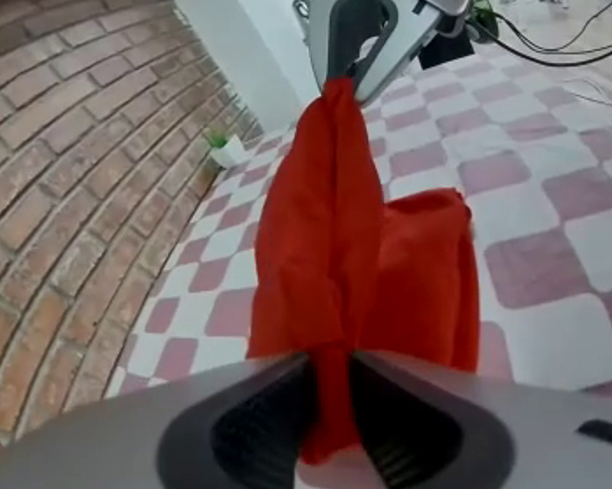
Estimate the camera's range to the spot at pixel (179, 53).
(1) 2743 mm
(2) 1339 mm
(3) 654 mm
(3)
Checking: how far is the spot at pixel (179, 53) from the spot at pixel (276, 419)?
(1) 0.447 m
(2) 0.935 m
(2)
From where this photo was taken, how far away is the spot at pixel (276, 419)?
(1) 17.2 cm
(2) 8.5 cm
(2)
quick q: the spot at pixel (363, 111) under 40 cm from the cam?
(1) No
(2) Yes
(1)
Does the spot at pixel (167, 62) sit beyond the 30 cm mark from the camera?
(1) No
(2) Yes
(2)
